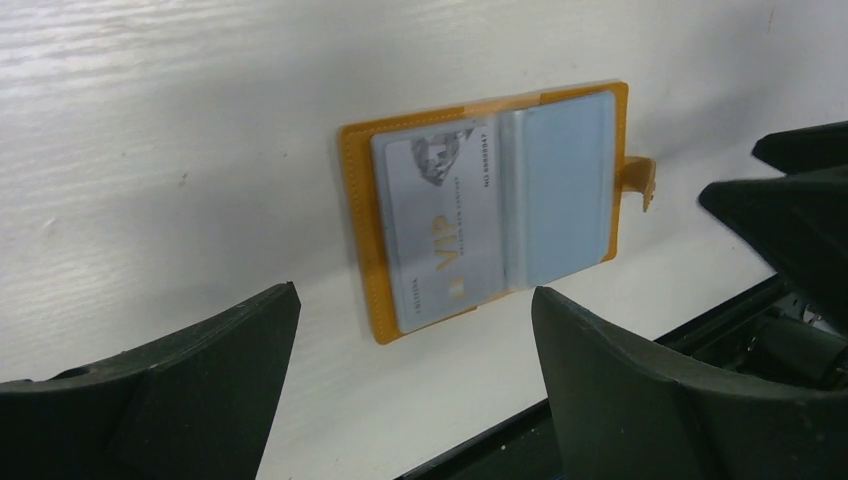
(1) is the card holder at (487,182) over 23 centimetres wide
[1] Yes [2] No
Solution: 2
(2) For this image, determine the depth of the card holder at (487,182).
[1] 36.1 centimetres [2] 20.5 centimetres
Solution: 2
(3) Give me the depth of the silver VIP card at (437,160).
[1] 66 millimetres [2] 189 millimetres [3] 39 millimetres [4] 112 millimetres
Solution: 2
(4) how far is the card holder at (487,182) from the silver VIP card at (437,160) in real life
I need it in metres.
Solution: 0.030 metres.
